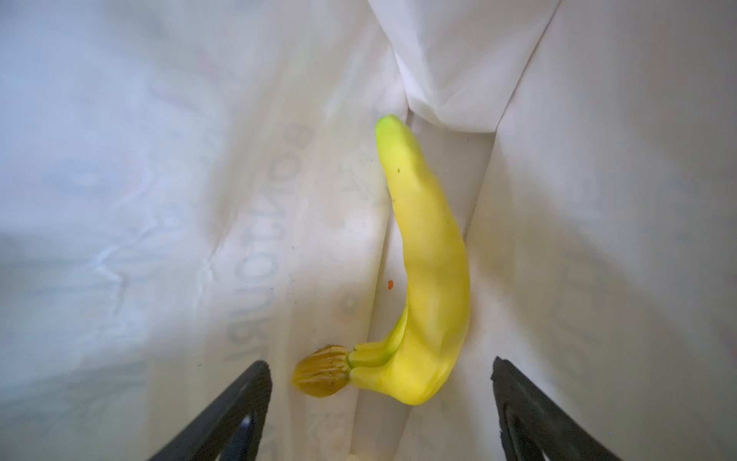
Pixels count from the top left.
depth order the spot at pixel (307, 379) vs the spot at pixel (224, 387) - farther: The spot at pixel (307, 379)
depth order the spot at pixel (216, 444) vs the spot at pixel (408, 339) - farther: The spot at pixel (408, 339)
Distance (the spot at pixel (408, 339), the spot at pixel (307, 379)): 86 millimetres
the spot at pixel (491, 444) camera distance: 73 millimetres
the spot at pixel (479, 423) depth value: 82 millimetres
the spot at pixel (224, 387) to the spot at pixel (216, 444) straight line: 101 millimetres
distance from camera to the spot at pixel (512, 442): 65 millimetres
